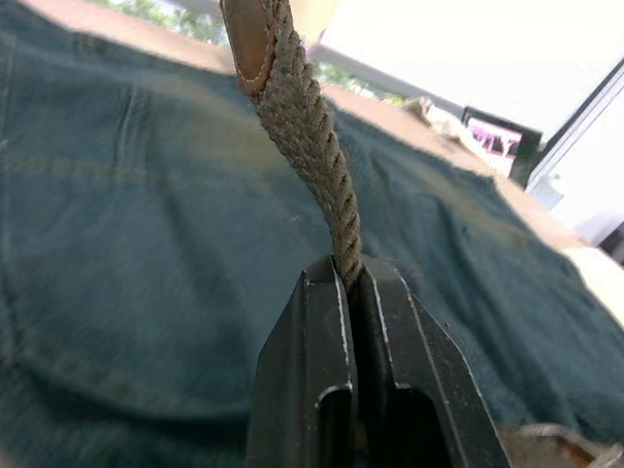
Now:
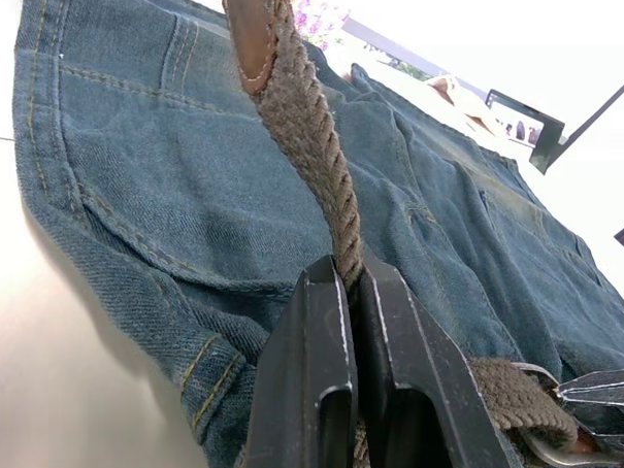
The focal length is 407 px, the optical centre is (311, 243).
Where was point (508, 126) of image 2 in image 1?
[486, 142]
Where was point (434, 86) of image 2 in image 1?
[408, 109]
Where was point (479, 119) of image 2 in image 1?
[455, 139]
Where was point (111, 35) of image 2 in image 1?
[60, 112]
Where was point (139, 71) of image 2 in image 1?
[92, 150]
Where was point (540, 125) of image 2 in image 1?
[518, 136]
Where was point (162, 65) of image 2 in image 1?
[118, 139]
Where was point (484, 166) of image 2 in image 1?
[462, 191]
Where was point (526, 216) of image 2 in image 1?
[511, 244]
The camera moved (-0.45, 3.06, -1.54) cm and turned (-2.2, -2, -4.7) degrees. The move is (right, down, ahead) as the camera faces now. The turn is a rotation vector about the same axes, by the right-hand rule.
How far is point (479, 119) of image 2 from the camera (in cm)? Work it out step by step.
Same point in image 1: (455, 139)
Lens distortion: small
Without the rotation = (455, 139) rotated by (2.2, 2, 4.7) degrees = (482, 134)
Parallax in y = 134 - 119 = 15 px
Pixels from centre = 134 - 243 = -109 px
Depth = (focal length × move down - pixels from centre × move ahead) / parallax = (407 × 3.06 - (-109) × (-1.54)) / 15 = (1245.42 - 167.86) / 15 = 1077.56 / 15 = 71.8 cm
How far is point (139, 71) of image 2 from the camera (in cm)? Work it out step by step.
Same point in image 1: (92, 150)
Lens distortion: small
Without the rotation = (92, 150) rotated by (2.2, 2, 4.7) degrees = (117, 118)
Parallax in y = 118 - 71 = 47 px
Pixels from centre = 118 - 243 = -125 px
Depth = (focal length × move down - pixels from centre × move ahead) / parallax = (407 × 3.06 - (-125) × (-1.54)) / 47 = (1245.42 - 192.5) / 47 = 1052.92 / 47 = 22.4 cm
